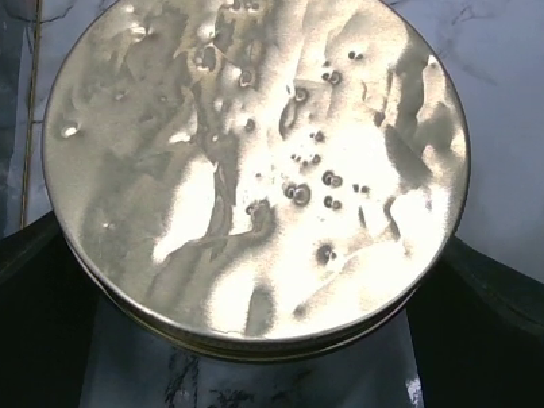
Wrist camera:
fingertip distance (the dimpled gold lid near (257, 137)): 6cm.
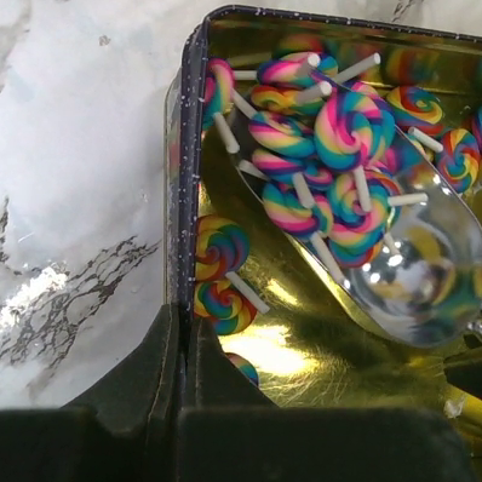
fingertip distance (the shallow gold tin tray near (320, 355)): 7cm.
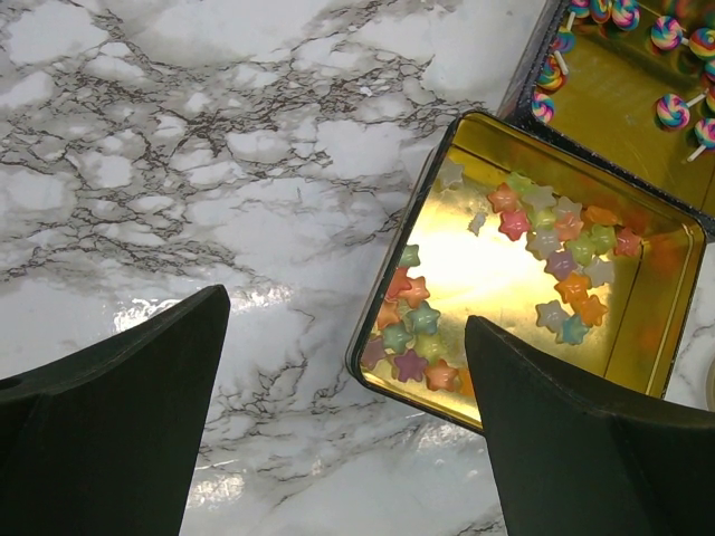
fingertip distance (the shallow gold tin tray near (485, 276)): 17cm.
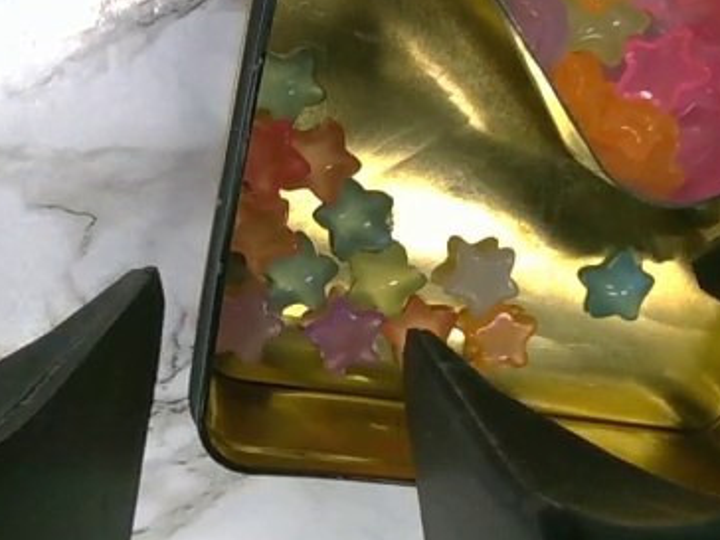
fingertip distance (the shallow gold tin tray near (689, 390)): 15cm.
